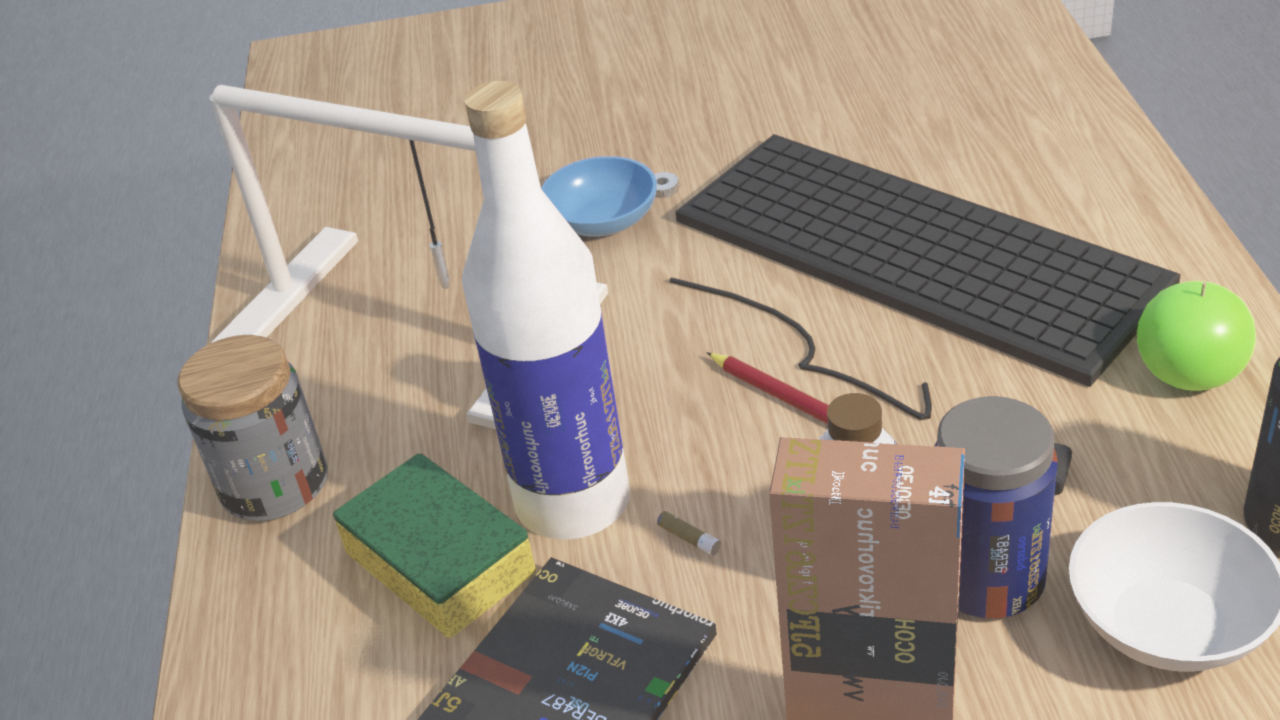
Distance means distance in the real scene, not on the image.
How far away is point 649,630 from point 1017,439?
23.9cm

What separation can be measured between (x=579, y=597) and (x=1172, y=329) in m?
0.412

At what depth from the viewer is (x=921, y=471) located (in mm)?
691

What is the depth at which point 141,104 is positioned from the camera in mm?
2736

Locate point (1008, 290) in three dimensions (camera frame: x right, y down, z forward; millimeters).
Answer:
(262, -49, 1078)

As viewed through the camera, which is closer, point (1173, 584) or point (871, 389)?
point (1173, 584)

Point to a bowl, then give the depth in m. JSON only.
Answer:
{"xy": [1176, 585], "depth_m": 0.876}

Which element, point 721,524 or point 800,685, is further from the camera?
point 721,524

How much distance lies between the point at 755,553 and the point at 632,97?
561 mm

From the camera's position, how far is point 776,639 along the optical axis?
88.3cm

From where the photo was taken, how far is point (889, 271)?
1105 mm

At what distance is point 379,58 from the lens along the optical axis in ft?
4.823

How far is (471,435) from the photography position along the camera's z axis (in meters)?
1.045

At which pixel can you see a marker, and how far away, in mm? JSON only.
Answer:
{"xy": [772, 386], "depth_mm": 1034}

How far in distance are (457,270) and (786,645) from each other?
0.528 m

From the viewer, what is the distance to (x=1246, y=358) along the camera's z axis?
0.970 metres

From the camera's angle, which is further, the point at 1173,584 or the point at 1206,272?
the point at 1206,272

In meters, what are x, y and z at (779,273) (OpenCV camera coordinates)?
(0.105, -0.065, 1.145)

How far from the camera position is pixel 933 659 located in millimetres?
746
